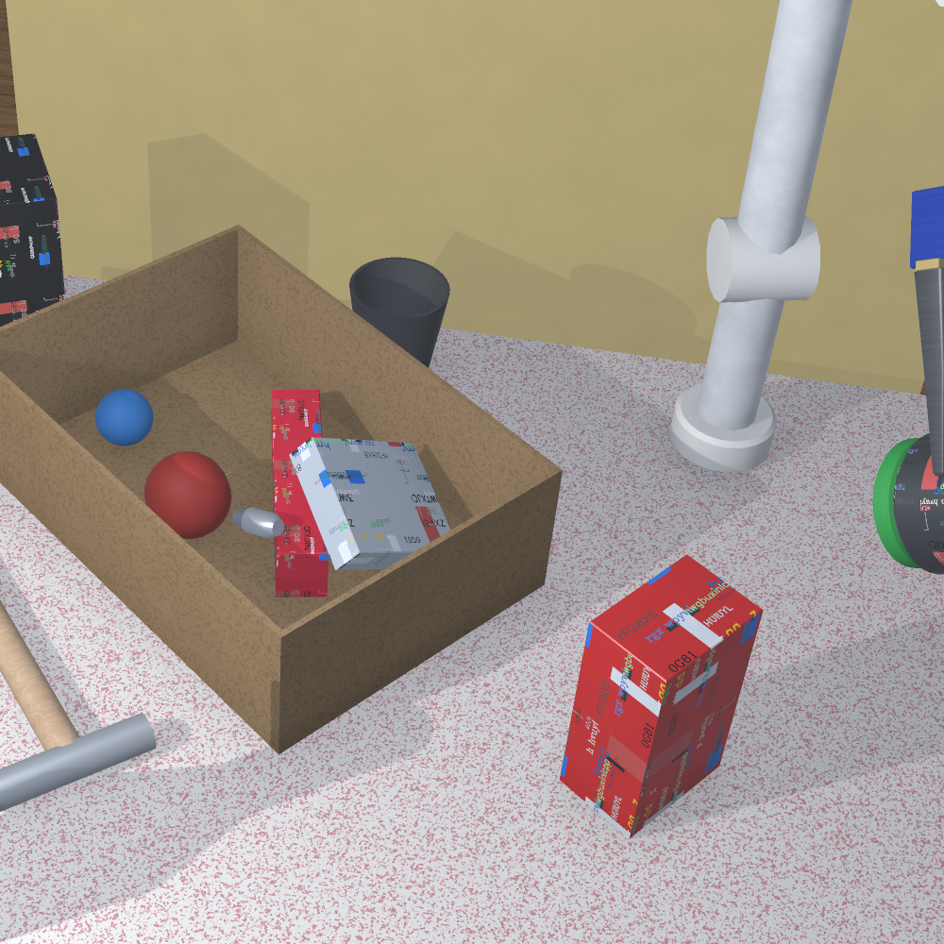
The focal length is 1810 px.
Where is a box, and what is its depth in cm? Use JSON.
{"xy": [657, 693], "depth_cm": 112.5}
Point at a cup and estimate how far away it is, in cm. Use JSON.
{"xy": [402, 297], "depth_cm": 156.1}
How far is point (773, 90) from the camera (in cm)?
129.9
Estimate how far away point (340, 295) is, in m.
1.876
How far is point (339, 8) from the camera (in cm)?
165.6
